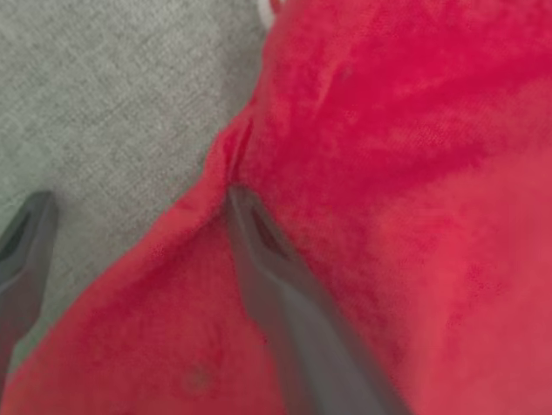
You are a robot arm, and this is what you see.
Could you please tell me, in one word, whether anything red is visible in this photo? Yes
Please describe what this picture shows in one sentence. A close-up shows two dark gripper fingers at a piece of soft red fabric, which lies creased on a grey textured surface.
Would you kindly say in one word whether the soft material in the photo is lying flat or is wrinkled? Wrinkled
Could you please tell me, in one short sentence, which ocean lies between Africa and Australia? The Indian Ocean lies between Africa and Australia.
Tell me the distance from the camera to the red fabric at (444, 131). Tell me briefly. I'd say 0.117 m.
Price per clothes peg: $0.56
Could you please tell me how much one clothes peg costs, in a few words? $0.56 per peg
Would you say the point at (412, 57) sits under 0.071 m away from the camera? (Y/N) N
Estimate how far the red fabric at (444, 131) lies from the point at (147, 75) in the physical scene. Tell me briefly. Approximately 0.074 m.
